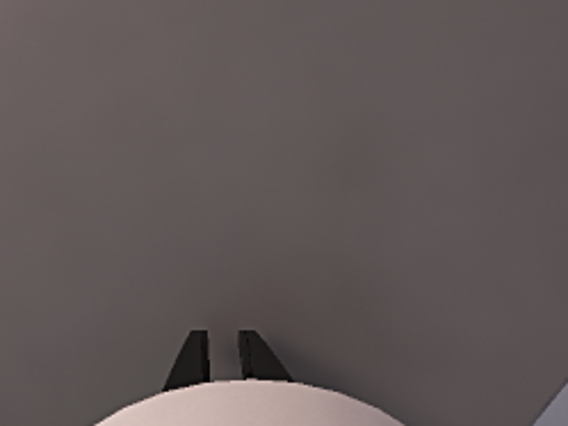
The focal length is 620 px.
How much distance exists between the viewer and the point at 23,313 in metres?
0.20

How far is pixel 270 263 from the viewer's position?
18.7 centimetres

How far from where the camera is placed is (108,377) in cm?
19.5

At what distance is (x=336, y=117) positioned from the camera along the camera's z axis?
181 mm

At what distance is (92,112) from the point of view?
0.19 metres

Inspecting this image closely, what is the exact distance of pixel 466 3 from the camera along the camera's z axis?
0.18 meters
